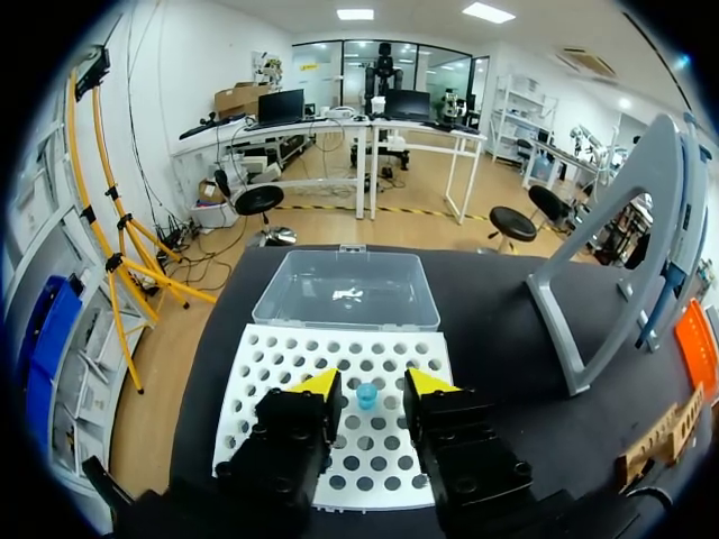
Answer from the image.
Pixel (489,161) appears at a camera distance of 11 feet.
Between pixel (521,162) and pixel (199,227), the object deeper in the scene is pixel (521,162).
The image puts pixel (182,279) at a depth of 4 feet.
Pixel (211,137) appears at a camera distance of 4 feet.
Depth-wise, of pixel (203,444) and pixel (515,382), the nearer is pixel (203,444).
